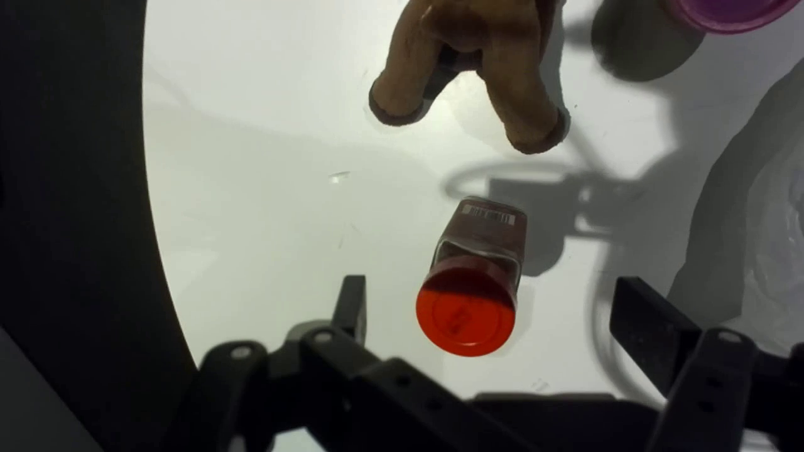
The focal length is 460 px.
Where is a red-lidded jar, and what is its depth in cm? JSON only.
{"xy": [467, 294], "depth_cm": 19.4}
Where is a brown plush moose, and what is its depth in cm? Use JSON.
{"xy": [490, 30], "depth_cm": 19.0}
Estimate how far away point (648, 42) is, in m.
0.24
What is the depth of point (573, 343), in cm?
30.8
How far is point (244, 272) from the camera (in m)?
0.36
